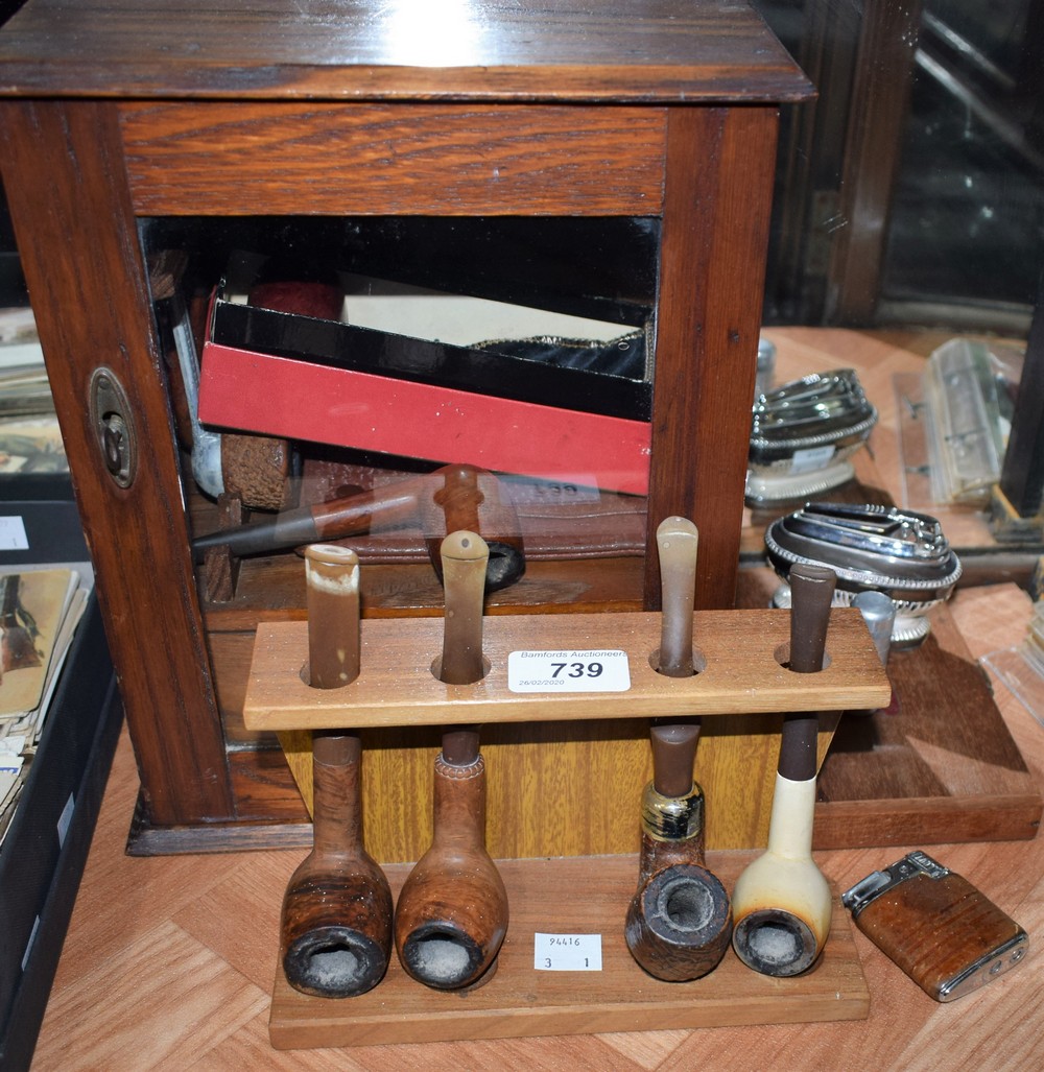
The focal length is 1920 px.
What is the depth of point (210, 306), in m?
0.60
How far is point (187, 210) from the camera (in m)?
0.56
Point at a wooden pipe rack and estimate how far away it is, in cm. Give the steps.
Position in the image: (555, 882)
Opposite edges: (250, 727), (887, 700)
Size in pixels = √((887 − 250)² + (727 − 700)²) = 638 px
Real size ≈ 20.0 cm
Depth = focal length × real size ÷ size in pixels = 1920 × 20.0 ÷ 638 = 60.2 cm
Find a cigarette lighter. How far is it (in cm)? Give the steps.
Position in the image: (935, 926)
Opposite edges: (856, 883), (1011, 967)
Size in pixels = √((1011 − 856)² + (967 − 883)²) = 176 px
Real size ≈ 5.8 cm
Depth = focal length × real size ÷ size in pixels = 1920 × 5.8 ÷ 176 = 63.3 cm
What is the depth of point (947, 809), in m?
0.68
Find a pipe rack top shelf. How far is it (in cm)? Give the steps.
Position in the image: (580, 635)
Opposite edges: (248, 683), (881, 667)
Size in pixels = √((881 − 248)² + (683 − 667)²) = 633 px
Real size ≈ 19.3 cm
Depth = focal length × real size ÷ size in pixels = 1920 × 19.3 ÷ 633 = 58.5 cm
